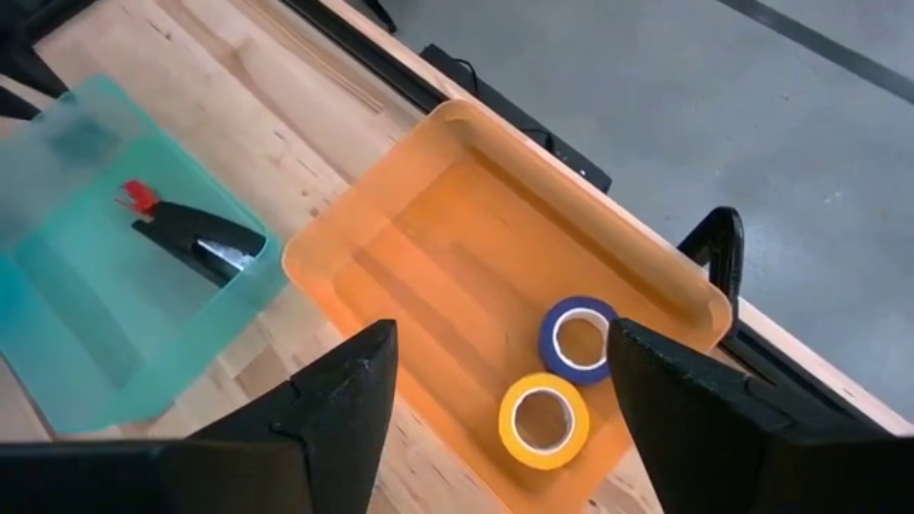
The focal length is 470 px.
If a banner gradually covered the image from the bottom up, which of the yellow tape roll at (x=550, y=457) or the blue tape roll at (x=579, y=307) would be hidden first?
The yellow tape roll.
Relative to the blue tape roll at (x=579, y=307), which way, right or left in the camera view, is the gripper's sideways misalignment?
Left.
